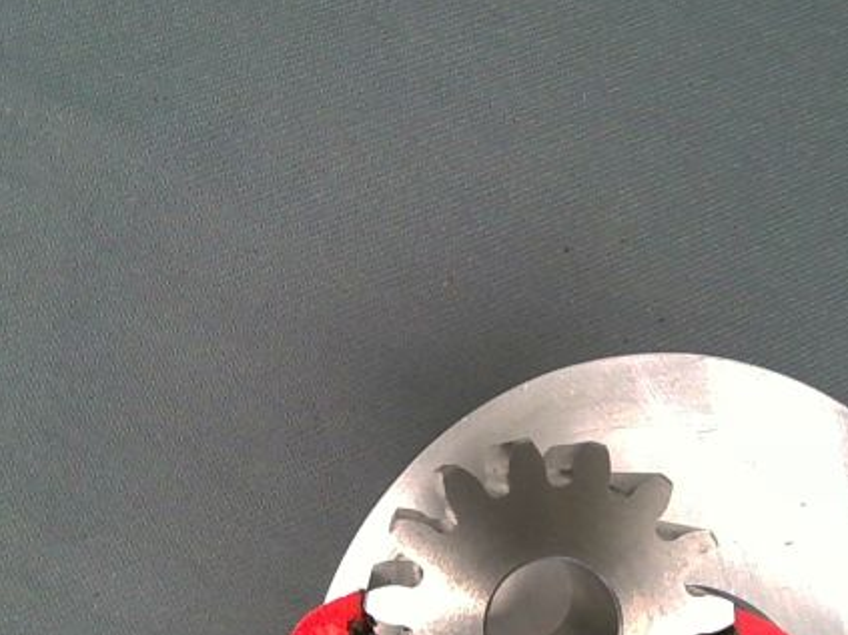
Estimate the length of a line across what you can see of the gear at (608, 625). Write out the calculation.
Actual size ≈ 3.6 cm
Opposite edges: (403, 625), (726, 625)
Size in the image = 726 - 403 = 323 px
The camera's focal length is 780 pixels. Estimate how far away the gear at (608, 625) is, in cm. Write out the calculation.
Depth = focal length * actual size / size in the image = 780 * 3.6 / 323 = 8.7 cm
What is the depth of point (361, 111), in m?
0.148
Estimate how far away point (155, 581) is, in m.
0.133
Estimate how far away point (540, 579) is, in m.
0.087
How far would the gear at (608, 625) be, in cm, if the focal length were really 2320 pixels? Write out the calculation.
Depth = focal length * actual size / size in the image = 2320 * 3.6 / 323 = 25.9 cm
